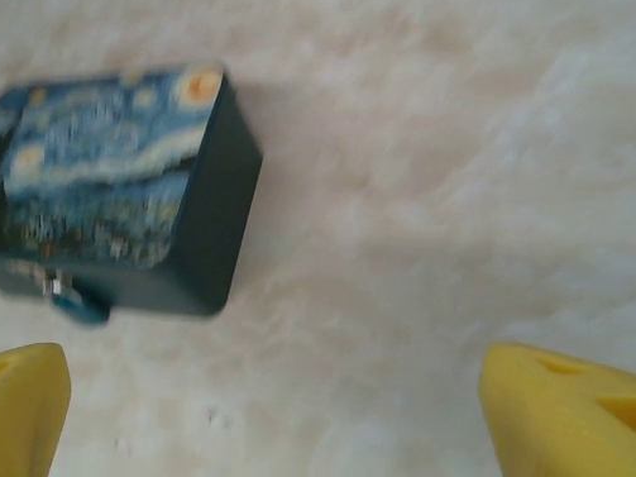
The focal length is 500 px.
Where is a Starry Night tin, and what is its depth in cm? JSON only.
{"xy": [96, 194], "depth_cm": 25.5}
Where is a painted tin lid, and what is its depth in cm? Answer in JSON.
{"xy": [73, 168], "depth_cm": 27.1}
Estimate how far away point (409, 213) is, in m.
0.28
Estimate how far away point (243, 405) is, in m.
0.25
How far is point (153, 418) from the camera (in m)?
0.26
